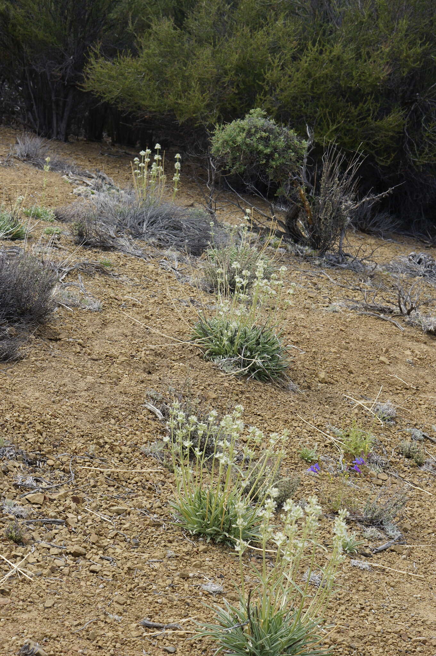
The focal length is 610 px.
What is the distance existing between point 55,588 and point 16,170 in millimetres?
6048

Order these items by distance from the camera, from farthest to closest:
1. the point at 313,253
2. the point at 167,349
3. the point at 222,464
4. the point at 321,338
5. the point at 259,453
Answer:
the point at 313,253 > the point at 321,338 > the point at 167,349 > the point at 259,453 > the point at 222,464

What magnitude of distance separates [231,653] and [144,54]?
8.41 m

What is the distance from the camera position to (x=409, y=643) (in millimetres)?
2164

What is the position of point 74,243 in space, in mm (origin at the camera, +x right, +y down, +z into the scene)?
(-1245, -733, 5238)

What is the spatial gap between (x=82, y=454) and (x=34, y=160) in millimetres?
5981

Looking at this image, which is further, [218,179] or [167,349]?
[218,179]

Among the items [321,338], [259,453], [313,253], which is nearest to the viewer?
[259,453]

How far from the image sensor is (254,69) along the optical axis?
28.6ft

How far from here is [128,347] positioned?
3.80 metres

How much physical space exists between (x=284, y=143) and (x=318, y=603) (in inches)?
200

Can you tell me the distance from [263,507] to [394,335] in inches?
106

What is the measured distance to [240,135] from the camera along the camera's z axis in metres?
6.20

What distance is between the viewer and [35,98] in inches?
390

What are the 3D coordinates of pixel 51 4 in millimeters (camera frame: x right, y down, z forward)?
(-2466, -4774, 8945)

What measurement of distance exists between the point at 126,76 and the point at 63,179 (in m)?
2.25

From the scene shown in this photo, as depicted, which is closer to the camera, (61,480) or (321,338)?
(61,480)

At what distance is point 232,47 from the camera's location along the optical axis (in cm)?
854

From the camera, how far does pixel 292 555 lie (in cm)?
188

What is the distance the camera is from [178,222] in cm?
621

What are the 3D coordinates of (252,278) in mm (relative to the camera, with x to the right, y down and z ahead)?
(293, -413, 5086)

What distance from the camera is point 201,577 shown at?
2.30 meters

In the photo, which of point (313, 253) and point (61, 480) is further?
point (313, 253)
